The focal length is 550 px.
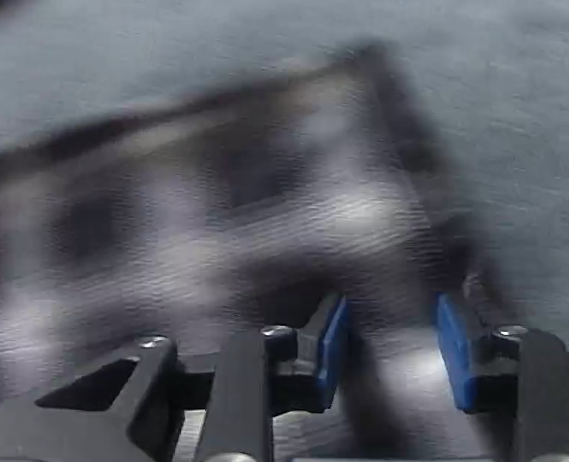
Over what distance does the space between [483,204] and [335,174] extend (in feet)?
0.162

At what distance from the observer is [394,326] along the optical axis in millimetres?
149

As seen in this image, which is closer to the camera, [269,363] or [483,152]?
[269,363]

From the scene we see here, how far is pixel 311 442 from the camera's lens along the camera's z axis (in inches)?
5.39

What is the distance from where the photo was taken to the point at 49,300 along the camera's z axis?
6.91 inches

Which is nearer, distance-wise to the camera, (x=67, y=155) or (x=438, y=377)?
(x=438, y=377)

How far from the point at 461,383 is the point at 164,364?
49 millimetres

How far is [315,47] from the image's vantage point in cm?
21.6

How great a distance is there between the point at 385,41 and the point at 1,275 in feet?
0.577

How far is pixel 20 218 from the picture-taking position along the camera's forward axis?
197mm

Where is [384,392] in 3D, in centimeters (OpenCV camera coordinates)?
(2.5, 4.3, 14.0)

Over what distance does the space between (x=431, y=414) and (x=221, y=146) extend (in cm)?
11.6

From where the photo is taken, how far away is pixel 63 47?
0.823 feet

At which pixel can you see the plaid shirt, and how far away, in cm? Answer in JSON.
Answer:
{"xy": [125, 226], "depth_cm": 18.6}

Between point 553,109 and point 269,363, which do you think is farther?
point 553,109

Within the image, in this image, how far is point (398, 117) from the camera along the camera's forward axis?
18.8 centimetres

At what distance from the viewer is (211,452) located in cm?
6.2

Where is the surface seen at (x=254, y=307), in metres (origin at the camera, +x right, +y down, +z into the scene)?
(-0.009, 0.022, 0.161)
